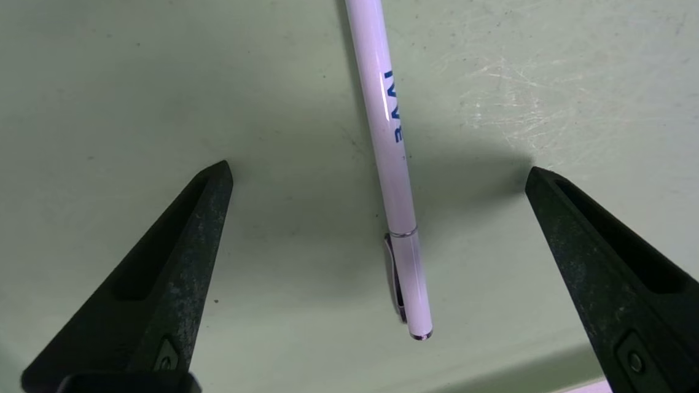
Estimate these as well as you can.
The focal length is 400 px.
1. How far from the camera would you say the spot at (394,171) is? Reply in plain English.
11.5 centimeters.
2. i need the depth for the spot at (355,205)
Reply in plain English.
12.3 centimeters.
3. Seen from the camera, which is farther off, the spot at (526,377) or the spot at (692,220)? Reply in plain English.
The spot at (526,377), by depth.
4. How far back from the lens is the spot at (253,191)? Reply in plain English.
Roughly 12.0 centimeters.
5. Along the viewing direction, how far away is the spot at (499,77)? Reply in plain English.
The camera is 10.8 centimeters from the spot at (499,77).
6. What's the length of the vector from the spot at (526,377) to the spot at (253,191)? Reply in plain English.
approx 13.2 centimeters
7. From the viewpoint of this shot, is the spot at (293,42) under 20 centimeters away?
yes
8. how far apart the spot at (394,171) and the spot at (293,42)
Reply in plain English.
4.5 centimeters
